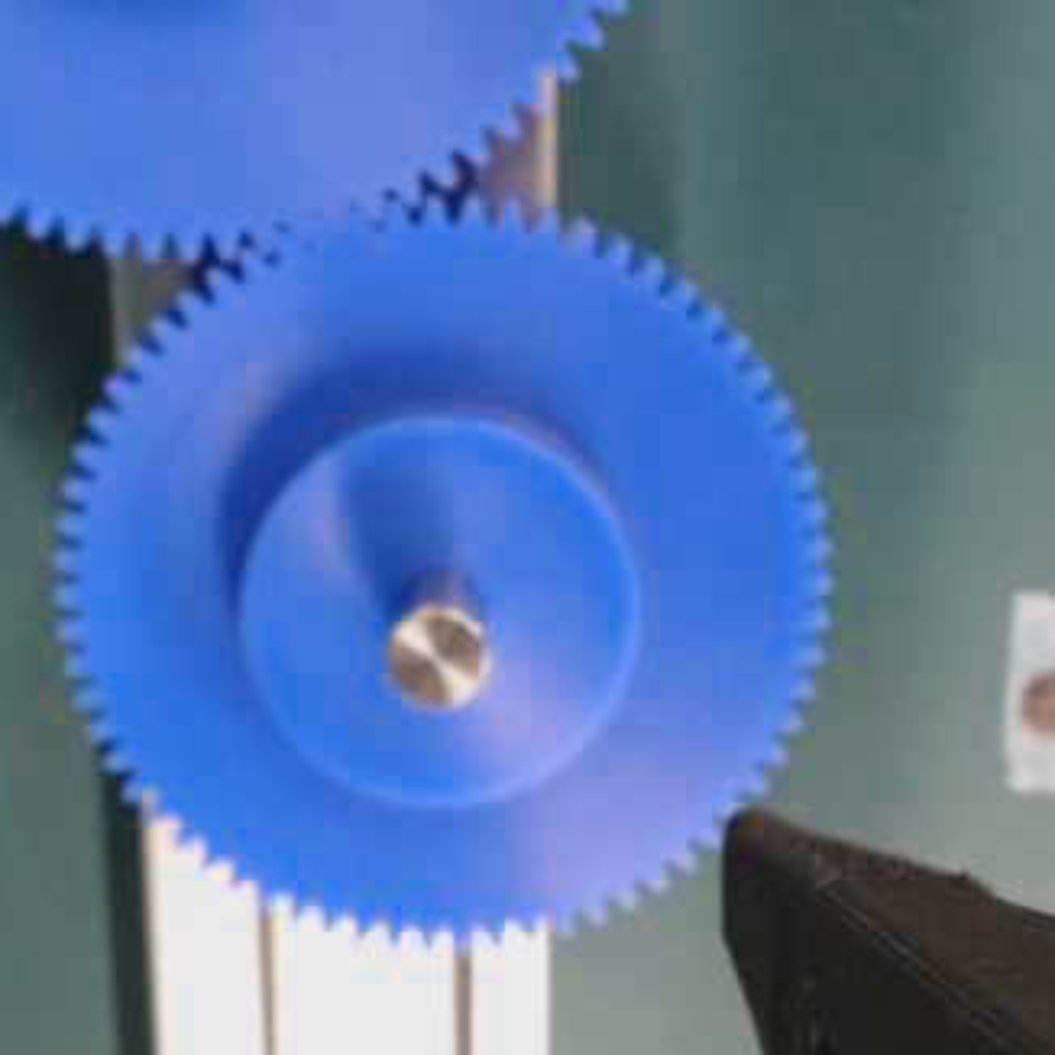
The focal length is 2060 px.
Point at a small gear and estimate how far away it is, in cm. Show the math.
Position in the image: (441, 558)
Edge pixels: (62, 527), (824, 614)
Span in the image = √((824 − 62)² + (614 − 527)²) = 767 px
Physical span ≈ 10.0 cm
Distance from the camera = focal length × physical span / span in the image = 2060 × 10.0 / 767 = 26.9 cm
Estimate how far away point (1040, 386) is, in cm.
31.0
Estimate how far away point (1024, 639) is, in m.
0.323
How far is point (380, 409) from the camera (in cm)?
25.9
